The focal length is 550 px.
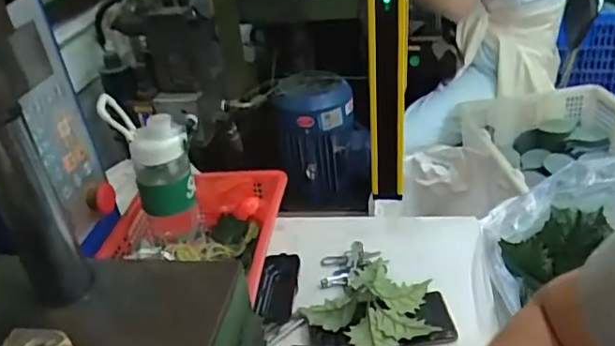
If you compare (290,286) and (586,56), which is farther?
(586,56)

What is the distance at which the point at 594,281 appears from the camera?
320 millimetres

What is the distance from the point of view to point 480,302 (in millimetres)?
659

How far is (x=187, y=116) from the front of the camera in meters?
1.235

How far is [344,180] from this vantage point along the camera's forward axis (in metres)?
1.392

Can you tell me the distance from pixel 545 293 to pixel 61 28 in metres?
1.636

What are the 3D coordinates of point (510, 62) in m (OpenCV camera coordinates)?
(0.468, -0.255, 1.272)

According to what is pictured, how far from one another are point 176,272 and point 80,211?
0.831 ft

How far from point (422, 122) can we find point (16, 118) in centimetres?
101.0

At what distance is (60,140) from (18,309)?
0.227 metres

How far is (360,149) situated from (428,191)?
200 millimetres

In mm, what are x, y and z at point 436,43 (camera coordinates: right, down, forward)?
(304, -305, 1299)

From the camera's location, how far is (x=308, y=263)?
75.8cm

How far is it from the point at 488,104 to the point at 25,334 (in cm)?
114.5

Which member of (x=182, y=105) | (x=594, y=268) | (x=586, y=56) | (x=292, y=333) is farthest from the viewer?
(x=586, y=56)

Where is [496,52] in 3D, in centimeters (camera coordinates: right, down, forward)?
(46.3, -29.4, 135.1)

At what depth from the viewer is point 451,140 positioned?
129.7cm

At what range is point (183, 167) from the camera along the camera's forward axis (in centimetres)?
76.0

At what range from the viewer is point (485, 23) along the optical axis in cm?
126.1

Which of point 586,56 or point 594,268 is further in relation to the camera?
point 586,56

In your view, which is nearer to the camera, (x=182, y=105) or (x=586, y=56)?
(x=182, y=105)

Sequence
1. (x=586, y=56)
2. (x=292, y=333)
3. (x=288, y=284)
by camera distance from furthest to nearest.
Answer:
1. (x=586, y=56)
2. (x=288, y=284)
3. (x=292, y=333)

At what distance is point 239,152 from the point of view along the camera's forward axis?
138.5cm
